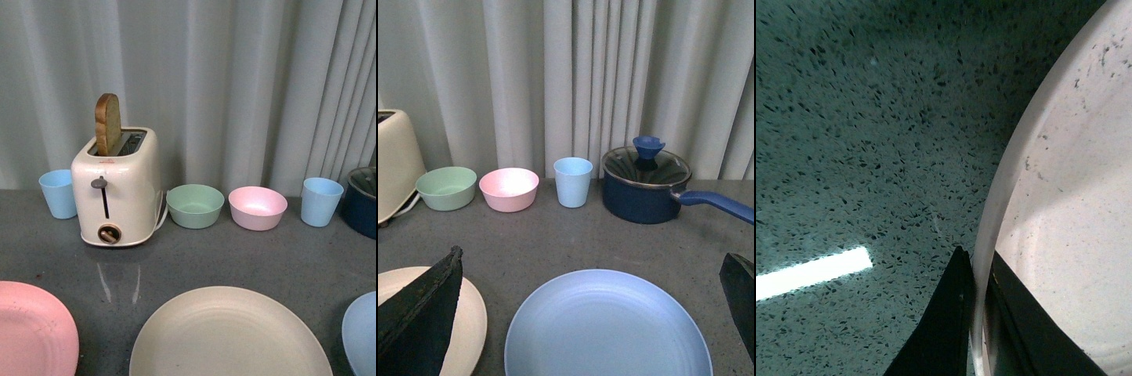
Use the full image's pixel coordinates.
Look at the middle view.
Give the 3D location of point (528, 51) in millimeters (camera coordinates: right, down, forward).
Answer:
(-72, -266, 607)

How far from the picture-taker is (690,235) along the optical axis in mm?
550

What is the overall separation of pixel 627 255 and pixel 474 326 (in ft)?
0.842

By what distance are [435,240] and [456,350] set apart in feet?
0.750

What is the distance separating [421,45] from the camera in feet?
1.929

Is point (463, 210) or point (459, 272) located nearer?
point (459, 272)

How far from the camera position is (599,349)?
35.7 cm

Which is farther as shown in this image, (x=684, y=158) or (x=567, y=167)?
(x=684, y=158)

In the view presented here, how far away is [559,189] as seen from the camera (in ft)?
1.987

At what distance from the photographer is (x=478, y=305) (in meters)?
0.374

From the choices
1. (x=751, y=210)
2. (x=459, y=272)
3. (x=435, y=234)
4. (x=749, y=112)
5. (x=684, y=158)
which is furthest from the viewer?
(x=684, y=158)

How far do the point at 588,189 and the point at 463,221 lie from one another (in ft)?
0.875

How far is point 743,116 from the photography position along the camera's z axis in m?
0.656

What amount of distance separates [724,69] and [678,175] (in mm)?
245

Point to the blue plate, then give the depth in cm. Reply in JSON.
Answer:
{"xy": [607, 324], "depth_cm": 38.5}

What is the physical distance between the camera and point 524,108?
0.653m

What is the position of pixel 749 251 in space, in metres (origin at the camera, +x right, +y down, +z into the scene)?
(0.306, 0.107, 0.516)

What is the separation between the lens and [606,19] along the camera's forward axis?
54.8 cm
